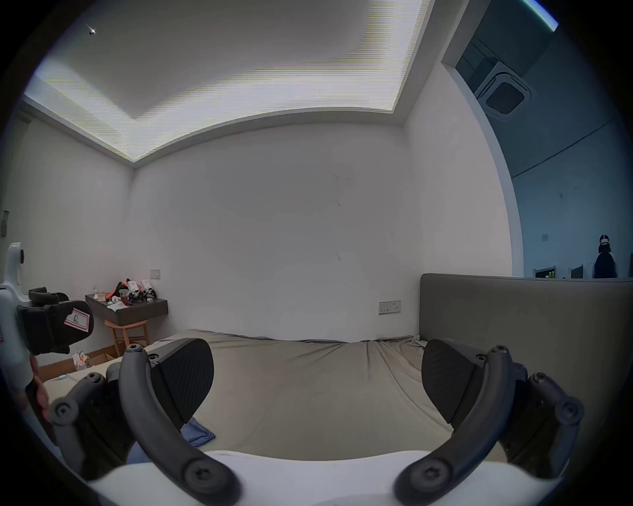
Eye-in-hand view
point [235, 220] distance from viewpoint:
142.7cm
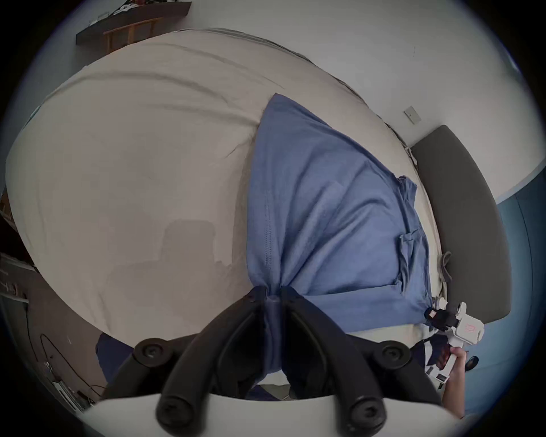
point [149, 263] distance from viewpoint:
12.5cm
